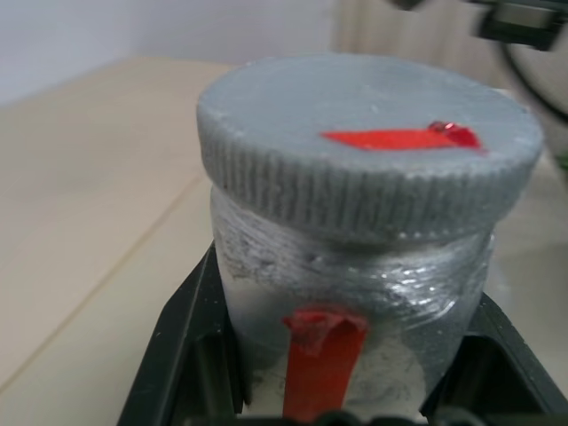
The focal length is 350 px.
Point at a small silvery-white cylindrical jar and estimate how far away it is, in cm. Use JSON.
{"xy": [346, 204], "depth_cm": 4.9}
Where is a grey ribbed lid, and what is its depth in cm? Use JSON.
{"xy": [419, 194], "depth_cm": 4.7}
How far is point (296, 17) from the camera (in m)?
0.80
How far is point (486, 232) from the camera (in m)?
0.06
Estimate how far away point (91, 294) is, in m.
0.23
